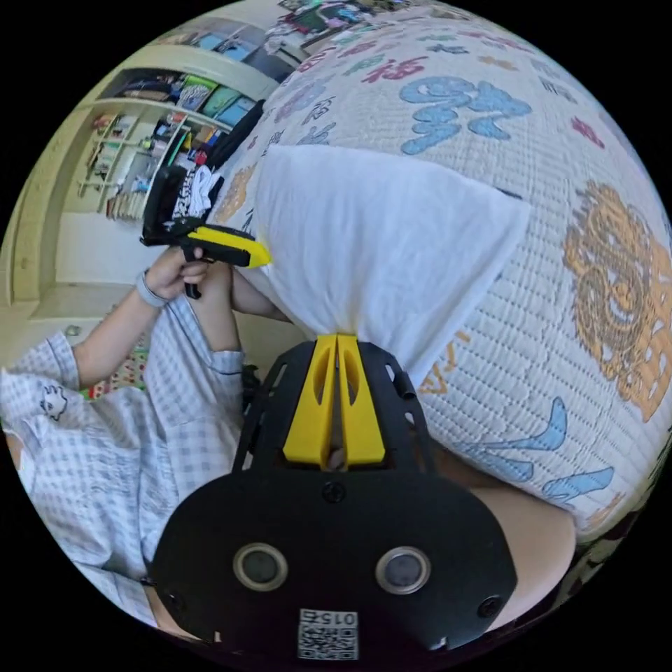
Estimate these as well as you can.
Comparing the spot at (190, 271) and the spot at (451, 421), the more distant object is the spot at (190, 271).
The straight-line distance between the spot at (239, 218) and the spot at (190, 271) is 17.0 cm.
The distance from the camera to the spot at (444, 254) comes out to 10.8 cm.
Straight-line distance, the spot at (454, 323) to the spot at (444, 254): 4.5 cm.
The spot at (239, 218) is at a depth of 30.2 cm.
